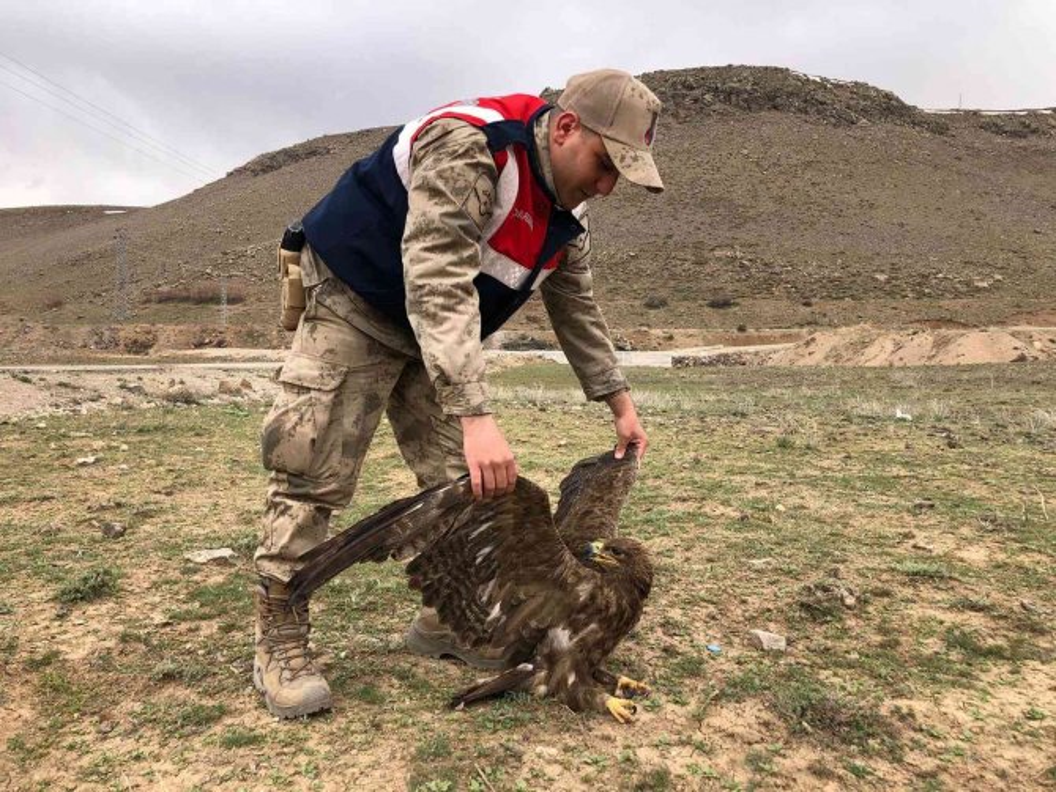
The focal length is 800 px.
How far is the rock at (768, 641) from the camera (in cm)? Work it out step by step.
Endpoints: (750, 637), (787, 645)
Real span ≈ 16.8 cm
Span in the image = sqrt((787 - 750)^2 + (645 - 637)^2) = 38 px
Depth = focal length * real span / span in the image = 800 * 16.8 / 38 = 353.7 cm
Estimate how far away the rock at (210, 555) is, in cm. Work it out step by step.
Endpoints: (185, 559), (235, 552)
Real span ≈ 30.0 cm
Span in the image = sqrt((235 - 185)^2 + (559 - 552)^2) = 50 px
Depth = focal length * real span / span in the image = 800 * 30.0 / 50 = 480.0 cm
